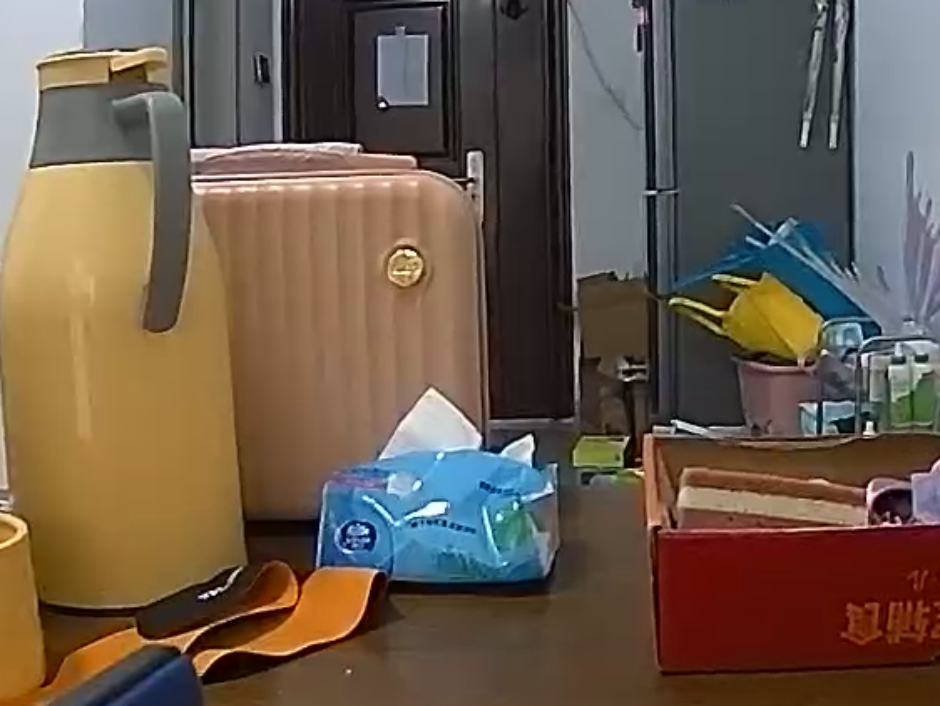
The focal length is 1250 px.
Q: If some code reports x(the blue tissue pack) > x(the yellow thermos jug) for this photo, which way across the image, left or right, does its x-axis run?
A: Right.
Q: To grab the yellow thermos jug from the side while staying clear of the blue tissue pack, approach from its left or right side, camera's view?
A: Left.
